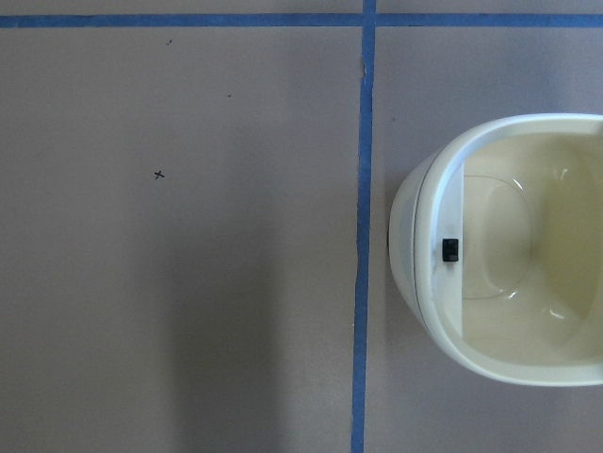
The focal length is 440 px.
Prompt: Do you think the cream bowl at [509, 250] or the surface at [542, 145] is closer to the camera?
Options: the cream bowl at [509, 250] | the surface at [542, 145]
Response: the surface at [542, 145]

Prompt: Give the 3D distance separating the cream bowl at [509, 250] and the surface at [44, 215].
Options: 61.6 cm | 23.5 cm | 38.0 cm
Response: 38.0 cm

Prompt: How far off is the surface at [164, 175] from whoever took this picture?
Options: 22.6 cm | 14.3 cm | 35.8 cm
Response: 35.8 cm

Prompt: How far into the scene is the surface at [266, 286], counting from the camera?
Options: 71.1 cm | 9.1 cm | 18.0 cm | 35.8 cm
Response: 35.8 cm

Prompt: Checking: how far is the surface at [44, 215] from my camera right now?
Options: 36.3 cm | 77.3 cm | 164.7 cm
Response: 36.3 cm

